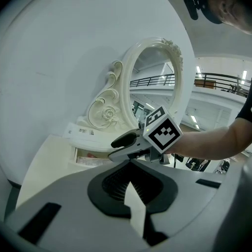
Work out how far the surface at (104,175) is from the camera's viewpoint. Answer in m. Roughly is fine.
The depth of the surface at (104,175) is 0.07 metres.

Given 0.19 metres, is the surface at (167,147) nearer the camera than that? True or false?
true

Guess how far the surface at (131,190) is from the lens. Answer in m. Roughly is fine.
The surface at (131,190) is at a depth of 0.21 metres.

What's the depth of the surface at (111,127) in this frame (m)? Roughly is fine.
From where the picture was taken, the surface at (111,127) is about 0.37 metres away.

